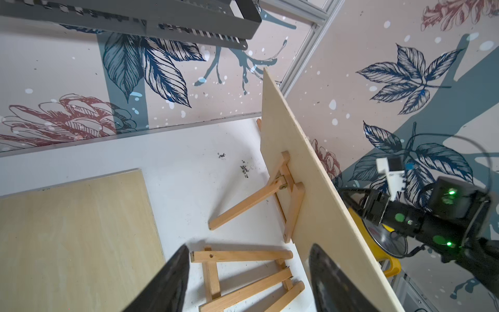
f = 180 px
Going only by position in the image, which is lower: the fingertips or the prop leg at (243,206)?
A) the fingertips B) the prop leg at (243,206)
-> A
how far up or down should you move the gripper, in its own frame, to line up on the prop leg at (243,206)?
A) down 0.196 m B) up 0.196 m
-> A
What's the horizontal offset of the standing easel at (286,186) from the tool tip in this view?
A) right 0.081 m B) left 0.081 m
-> A
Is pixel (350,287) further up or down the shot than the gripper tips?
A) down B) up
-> A
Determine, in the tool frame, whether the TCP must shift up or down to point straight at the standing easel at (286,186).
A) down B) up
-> A
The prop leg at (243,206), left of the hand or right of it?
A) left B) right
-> A
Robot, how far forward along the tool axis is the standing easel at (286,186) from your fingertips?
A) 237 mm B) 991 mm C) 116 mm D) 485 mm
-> A
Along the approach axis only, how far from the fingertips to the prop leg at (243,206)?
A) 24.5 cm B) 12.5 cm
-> A
